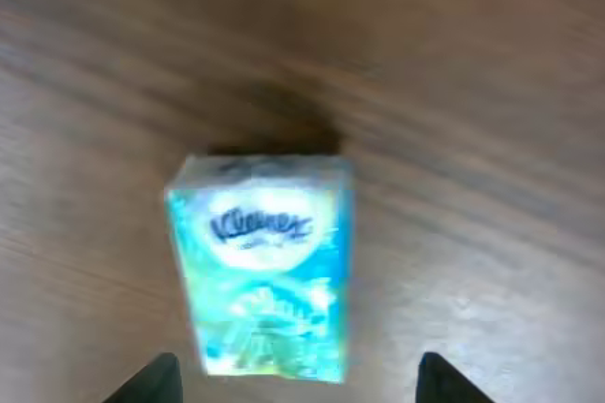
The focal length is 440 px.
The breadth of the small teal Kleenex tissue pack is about 5.4 cm.
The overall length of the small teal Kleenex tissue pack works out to 7.8 cm.
